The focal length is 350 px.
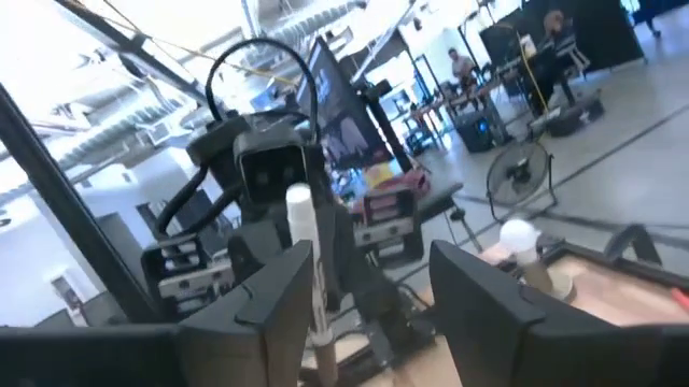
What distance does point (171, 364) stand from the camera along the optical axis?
35 mm

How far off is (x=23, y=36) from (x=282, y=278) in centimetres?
390.9

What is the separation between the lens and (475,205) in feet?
11.01

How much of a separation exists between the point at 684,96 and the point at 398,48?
3.30m

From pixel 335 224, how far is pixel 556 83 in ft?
16.90

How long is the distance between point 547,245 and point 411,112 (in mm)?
4820

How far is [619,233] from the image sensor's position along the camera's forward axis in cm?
58.8

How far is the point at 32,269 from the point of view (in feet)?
13.89

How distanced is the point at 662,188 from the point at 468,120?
9.631 feet

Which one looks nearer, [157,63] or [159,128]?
[157,63]

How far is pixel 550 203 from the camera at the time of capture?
8.924ft

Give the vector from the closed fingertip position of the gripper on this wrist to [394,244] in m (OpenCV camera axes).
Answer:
(0.029, 0.018, 0.152)

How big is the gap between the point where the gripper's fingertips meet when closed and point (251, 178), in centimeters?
15.1

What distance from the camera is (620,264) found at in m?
0.57

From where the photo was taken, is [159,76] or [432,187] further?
[159,76]

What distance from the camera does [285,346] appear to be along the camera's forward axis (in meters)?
0.07

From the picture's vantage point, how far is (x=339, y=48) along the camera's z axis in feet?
17.05

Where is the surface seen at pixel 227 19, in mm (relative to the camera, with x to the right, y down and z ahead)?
(-1296, -2003, 3947)

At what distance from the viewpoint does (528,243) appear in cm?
57.3

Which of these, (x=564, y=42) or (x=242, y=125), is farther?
(x=564, y=42)

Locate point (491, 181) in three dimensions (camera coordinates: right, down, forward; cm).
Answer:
(117.5, -11.3, 272.6)

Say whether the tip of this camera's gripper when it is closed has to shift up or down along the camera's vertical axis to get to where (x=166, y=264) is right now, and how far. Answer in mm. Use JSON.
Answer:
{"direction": "down", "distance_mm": 25}

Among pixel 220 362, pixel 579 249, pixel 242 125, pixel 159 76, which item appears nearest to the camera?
pixel 220 362

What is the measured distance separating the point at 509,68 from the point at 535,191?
239.9cm

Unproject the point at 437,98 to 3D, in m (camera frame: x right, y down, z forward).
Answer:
(1.422, -1.440, 5.153)

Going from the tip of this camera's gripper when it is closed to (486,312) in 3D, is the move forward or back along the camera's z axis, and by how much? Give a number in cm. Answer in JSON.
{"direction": "back", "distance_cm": 3.6}

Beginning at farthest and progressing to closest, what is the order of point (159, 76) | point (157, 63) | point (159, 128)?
1. point (159, 128)
2. point (159, 76)
3. point (157, 63)
